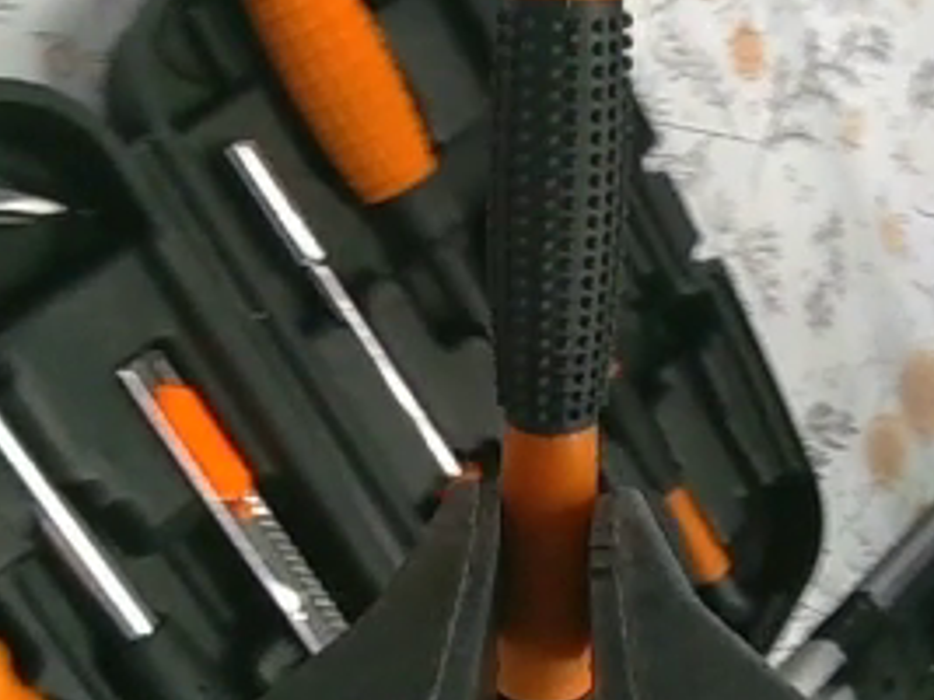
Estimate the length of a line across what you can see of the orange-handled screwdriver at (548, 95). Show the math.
Actual span ≈ 1.2 cm
Edges: (494, 94), (623, 98)
Apparent span = √((623 - 494)² + (98 - 94)²) = 129 px
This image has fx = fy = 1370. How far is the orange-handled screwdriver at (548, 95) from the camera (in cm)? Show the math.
Depth = focal length · actual span / apparent span = 1370 · 1.2 / 129 = 12.7 cm
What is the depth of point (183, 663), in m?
0.296
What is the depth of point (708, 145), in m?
0.482
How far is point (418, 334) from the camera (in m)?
0.348
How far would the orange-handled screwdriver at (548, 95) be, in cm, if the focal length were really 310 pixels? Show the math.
Depth = focal length · actual span / apparent span = 310 · 1.2 / 129 = 2.9 cm
